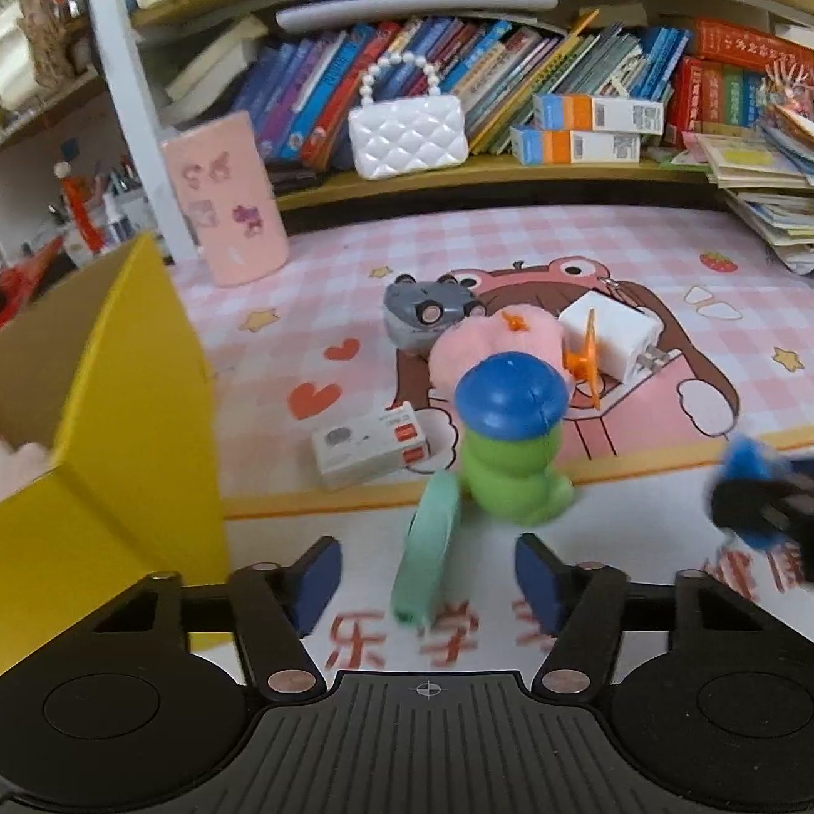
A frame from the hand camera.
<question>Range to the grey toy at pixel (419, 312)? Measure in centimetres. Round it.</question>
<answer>The grey toy at pixel (419, 312) sits about 25 cm away.</answer>
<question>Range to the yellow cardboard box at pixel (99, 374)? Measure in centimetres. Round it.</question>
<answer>The yellow cardboard box at pixel (99, 374) sits about 13 cm away.</answer>
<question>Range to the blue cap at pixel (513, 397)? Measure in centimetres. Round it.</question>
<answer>The blue cap at pixel (513, 397) sits about 16 cm away.</answer>
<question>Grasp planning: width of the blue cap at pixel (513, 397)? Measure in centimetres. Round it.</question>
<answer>4 cm or so.</answer>
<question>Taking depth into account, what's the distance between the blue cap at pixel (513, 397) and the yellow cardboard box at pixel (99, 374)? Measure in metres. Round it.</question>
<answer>Just about 0.14 m.</answer>
